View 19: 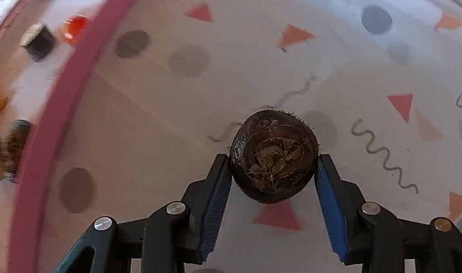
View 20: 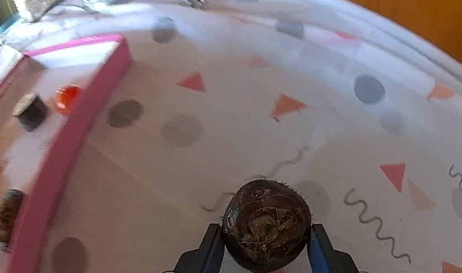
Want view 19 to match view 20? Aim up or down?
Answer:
up
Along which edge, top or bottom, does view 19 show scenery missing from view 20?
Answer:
bottom
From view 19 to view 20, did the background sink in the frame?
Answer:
yes
